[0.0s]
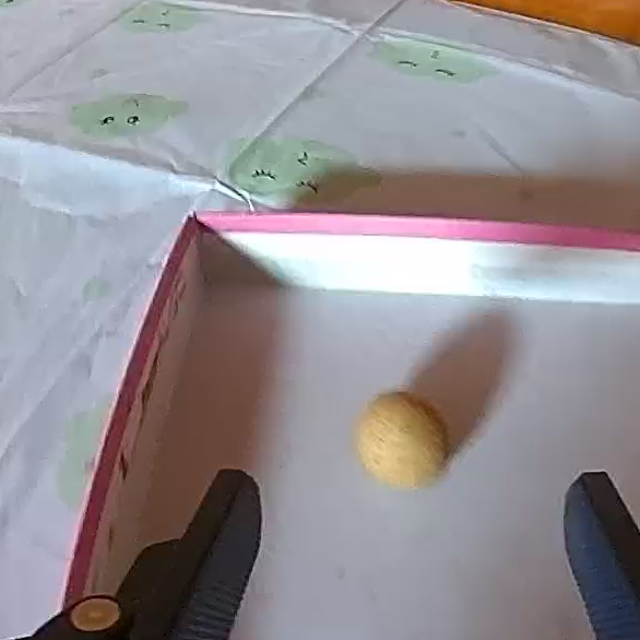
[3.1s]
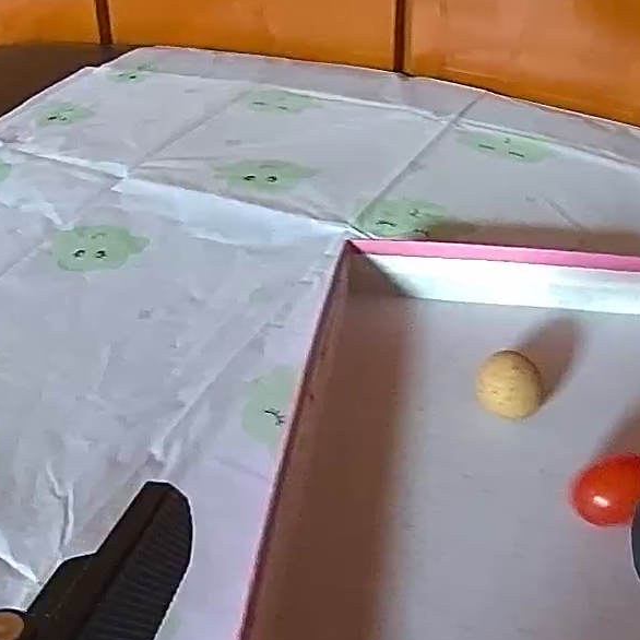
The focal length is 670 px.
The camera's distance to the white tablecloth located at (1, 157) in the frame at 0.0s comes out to 290 mm.
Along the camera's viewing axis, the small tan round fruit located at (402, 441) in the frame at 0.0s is 177 mm out.
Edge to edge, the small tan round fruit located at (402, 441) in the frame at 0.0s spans 26 mm.
